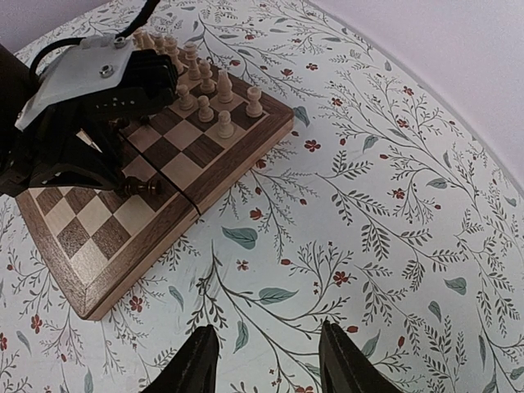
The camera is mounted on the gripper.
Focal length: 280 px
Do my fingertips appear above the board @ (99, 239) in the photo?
No.

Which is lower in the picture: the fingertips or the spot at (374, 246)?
The fingertips.

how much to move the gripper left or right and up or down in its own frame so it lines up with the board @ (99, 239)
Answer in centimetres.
left 14.5, down 4.0

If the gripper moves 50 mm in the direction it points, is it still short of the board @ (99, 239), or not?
Yes.

